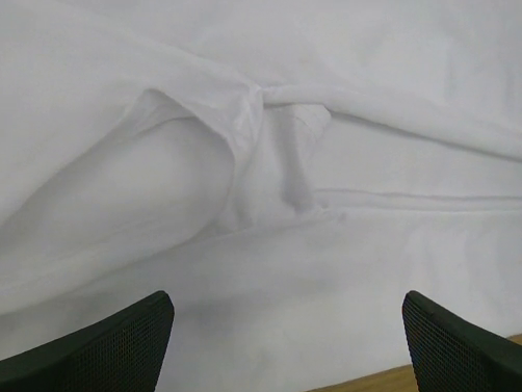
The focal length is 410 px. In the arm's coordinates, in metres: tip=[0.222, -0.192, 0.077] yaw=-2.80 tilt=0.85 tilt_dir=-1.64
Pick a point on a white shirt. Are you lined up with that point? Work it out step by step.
White shirt: pixel (383, 153)
Where the gripper would land if it went straight down: (236, 273)
Offset right in the image: about 0.086 m
Offset up in the image: about 0.064 m
Image right, in the arm's axes = (cos(yaw), sin(yaw)) = (cos(-2.80), sin(-2.80)) = (-0.942, -0.335)
Image up, in the arm's axes = (-sin(yaw), cos(yaw)) = (0.335, -0.942)
Move = offset right * image right + offset up * image up = 0.086 * (-0.942, -0.335) + 0.064 * (0.335, -0.942) = (-0.060, -0.089) m
Target = tip + move = (0.222, -0.192) + (-0.060, -0.089) = (0.162, -0.281) m
Length of the move = sqrt((-0.060)^2 + (-0.089)^2) = 0.107 m
Lined up (within 0.02 m)? 0.107 >= 0.02, so no
